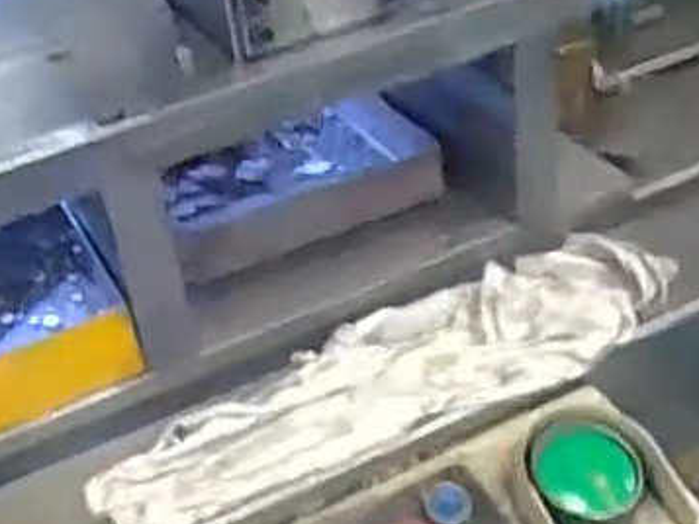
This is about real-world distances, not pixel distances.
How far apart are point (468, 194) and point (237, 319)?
223 millimetres

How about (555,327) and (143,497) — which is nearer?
(143,497)

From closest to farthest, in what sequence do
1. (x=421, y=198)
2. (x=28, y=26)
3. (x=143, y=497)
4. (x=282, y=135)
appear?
(x=143, y=497)
(x=28, y=26)
(x=421, y=198)
(x=282, y=135)

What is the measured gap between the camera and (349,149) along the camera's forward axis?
1.04 meters

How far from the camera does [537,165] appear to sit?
91.1 cm

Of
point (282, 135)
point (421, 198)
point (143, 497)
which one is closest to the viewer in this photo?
point (143, 497)

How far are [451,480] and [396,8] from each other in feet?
1.08

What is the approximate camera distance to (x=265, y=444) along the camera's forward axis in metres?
0.76

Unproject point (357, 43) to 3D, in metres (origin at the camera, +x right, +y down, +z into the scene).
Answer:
(0.005, -0.156, 0.797)

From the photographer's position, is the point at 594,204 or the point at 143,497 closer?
the point at 143,497

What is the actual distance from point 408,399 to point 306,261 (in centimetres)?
18.3

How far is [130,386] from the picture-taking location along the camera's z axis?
2.622ft

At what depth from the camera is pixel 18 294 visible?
0.90 metres

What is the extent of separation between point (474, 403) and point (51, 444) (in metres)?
0.30

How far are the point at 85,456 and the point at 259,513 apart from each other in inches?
5.97

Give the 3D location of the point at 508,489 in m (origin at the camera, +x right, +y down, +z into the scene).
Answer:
(0.107, 0.155, 0.767)

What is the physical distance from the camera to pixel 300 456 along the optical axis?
76.3 centimetres

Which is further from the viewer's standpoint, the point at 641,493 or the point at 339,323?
the point at 339,323

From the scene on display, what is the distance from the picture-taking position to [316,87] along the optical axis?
805 mm

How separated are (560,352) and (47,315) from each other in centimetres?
40.0

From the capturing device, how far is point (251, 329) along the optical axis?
32.97 inches

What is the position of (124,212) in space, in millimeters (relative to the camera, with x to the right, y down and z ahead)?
(-151, -34, 743)

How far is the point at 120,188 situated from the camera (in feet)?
2.40
